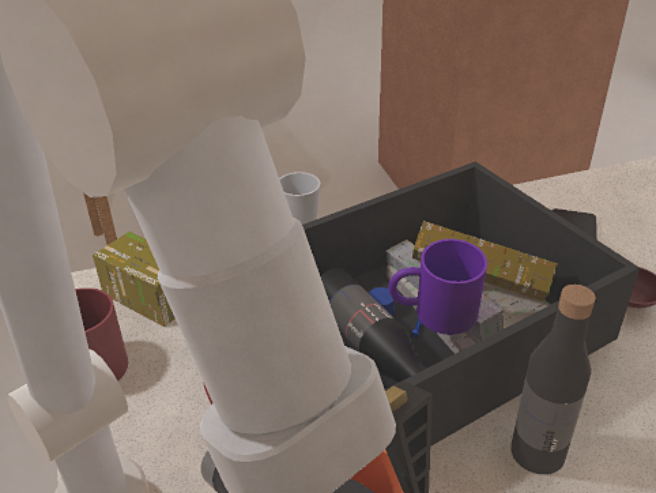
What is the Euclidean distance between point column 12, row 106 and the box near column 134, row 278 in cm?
The straight-line distance between point column 12, row 106 and the box near column 134, row 278 is 53.7 cm.
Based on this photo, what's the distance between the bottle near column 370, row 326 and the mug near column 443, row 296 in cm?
In the real scene, the bottle near column 370, row 326 and the mug near column 443, row 296 are separated by 10.6 cm, point to point.
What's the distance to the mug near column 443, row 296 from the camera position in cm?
The mug near column 443, row 296 appears at a camera distance of 80.9 cm.
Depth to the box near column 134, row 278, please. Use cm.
The range from the camera to the box near column 134, row 278 is 93.6 cm.
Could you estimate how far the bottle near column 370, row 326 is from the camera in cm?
From the viewpoint of this photo, the bottle near column 370, row 326 is 86.6 cm away.
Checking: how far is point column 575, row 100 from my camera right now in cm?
Relative to the camera, point column 575, row 100 sits at a depth of 196.8 cm.
